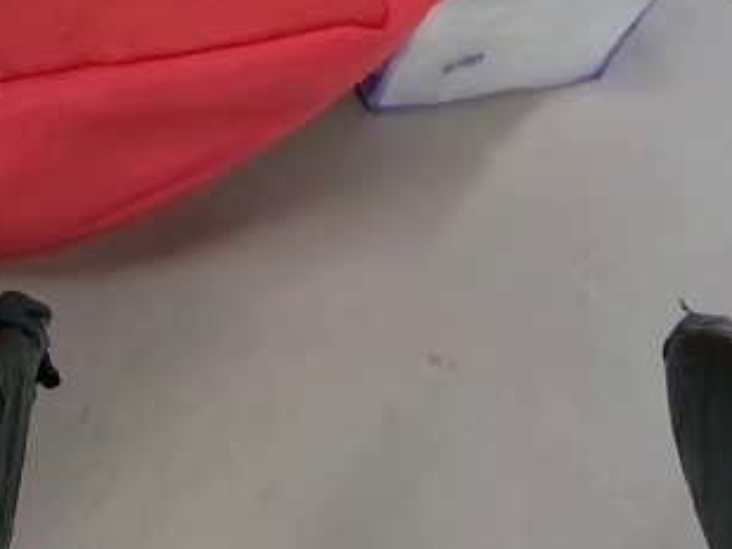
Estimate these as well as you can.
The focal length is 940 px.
closer: the spot at <531, 254> or the spot at <122, 223>	The spot at <122, 223>
est. distance the spot at <512, 287> to the spot at <164, 183>	84 millimeters
camera depth of the spot at <164, 183>	179 millimeters
more distant of the spot at <380, 34> / the spot at <311, 301>	The spot at <311, 301>
the spot at <512, 287> distance from viewpoint	218 millimeters
